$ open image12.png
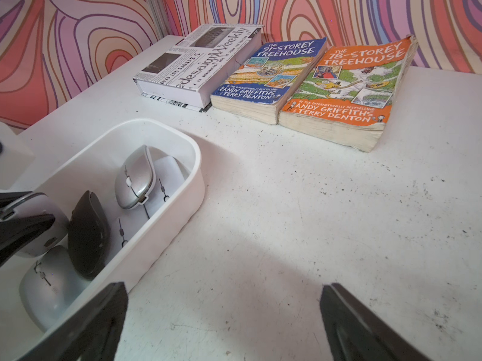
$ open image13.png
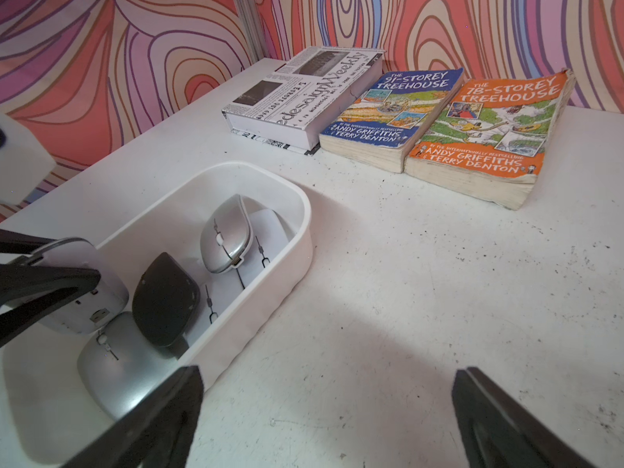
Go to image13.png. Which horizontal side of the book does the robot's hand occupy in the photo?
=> left
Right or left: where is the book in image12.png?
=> right
